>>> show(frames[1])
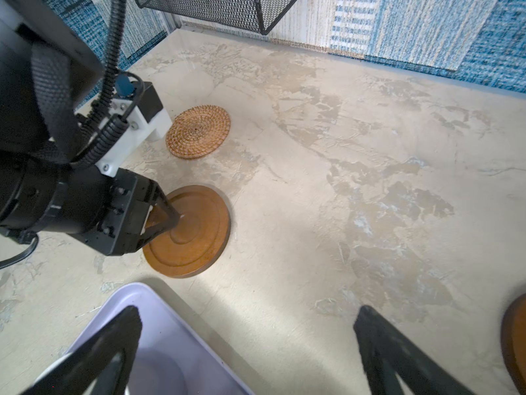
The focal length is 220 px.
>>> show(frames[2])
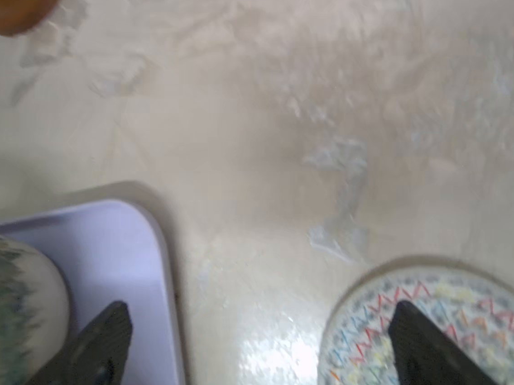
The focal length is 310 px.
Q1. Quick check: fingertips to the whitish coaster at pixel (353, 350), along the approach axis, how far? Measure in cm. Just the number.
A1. 3.0

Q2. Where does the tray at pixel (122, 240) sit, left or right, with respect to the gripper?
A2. left

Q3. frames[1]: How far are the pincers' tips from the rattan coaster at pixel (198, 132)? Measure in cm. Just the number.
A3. 30.4

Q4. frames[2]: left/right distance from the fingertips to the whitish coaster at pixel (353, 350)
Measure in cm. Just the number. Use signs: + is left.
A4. -4.6

